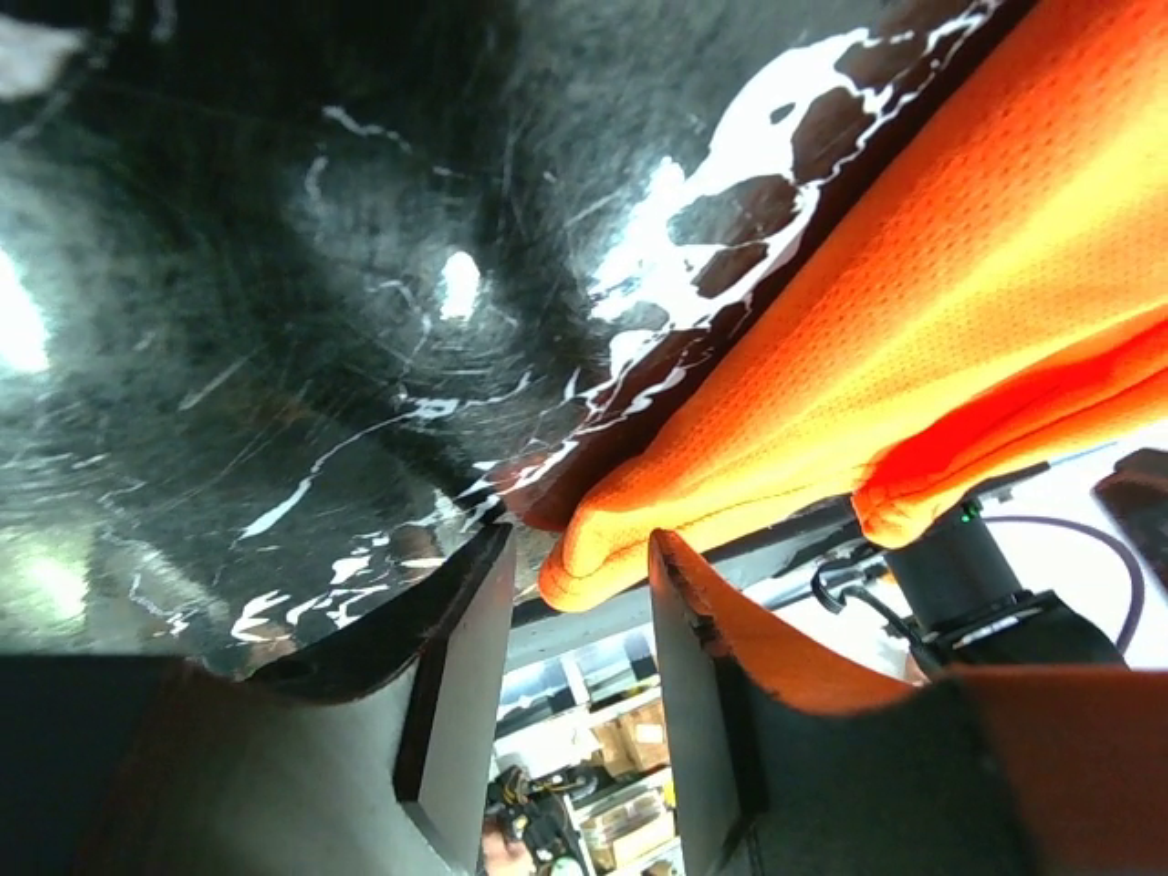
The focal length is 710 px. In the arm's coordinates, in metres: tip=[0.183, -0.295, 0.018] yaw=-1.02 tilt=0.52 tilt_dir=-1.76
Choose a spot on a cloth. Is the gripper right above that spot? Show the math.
Cloth: pixel (971, 333)
Spot straight below the gripper: (577, 536)
Error right in the image: about 0.070 m
Error up in the image: about 0.044 m
Image right, in the arm's axes = (cos(yaw), sin(yaw)) = (cos(-1.02), sin(-1.02)) = (0.523, -0.852)
Image up, in the arm's axes = (-sin(yaw), cos(yaw)) = (0.852, 0.523)
Move = error right * image right + error up * image up = 0.070 * (0.523, -0.852) + 0.044 * (0.852, 0.523) = (0.074, -0.037) m
Target = tip + move = (0.183, -0.295) + (0.074, -0.037) = (0.257, -0.332) m
Distance to move = sqrt(0.074^2 + (-0.037)^2) = 0.083 m
Lined up (within 0.02 m)? 0.083 >= 0.02, so no
